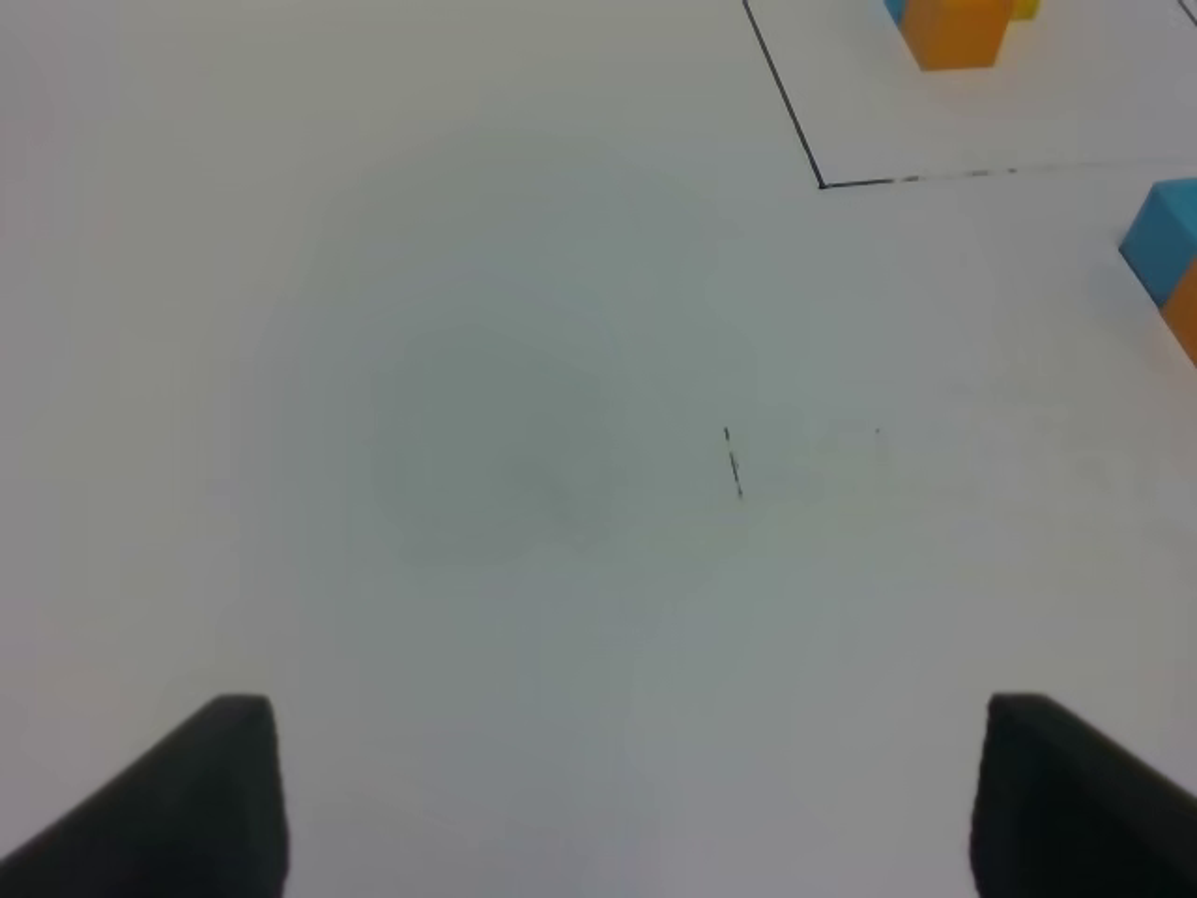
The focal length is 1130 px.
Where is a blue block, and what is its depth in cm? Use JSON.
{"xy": [1162, 242], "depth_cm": 48.6}
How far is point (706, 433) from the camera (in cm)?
44.7
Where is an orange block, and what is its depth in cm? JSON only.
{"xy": [949, 32], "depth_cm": 57.5}
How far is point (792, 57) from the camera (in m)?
0.594
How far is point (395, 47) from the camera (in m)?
0.584
